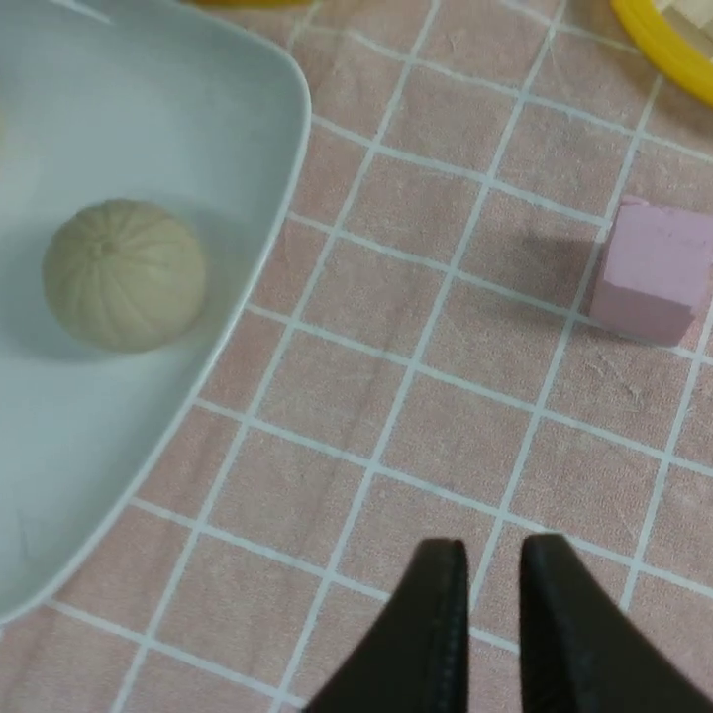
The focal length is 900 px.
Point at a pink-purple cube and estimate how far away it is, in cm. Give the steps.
Location: (660, 249)
Edges: (640, 336), (672, 208)
Apparent size = √((672 - 640)² + (336 - 208)²) = 132 px
True size ≈ 4.6 cm
Distance = focal length × true size / apparent size = 900 × 4.6 / 132 = 31.4 cm
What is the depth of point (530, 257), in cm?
34.1
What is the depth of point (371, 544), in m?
0.307
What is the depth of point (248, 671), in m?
0.295
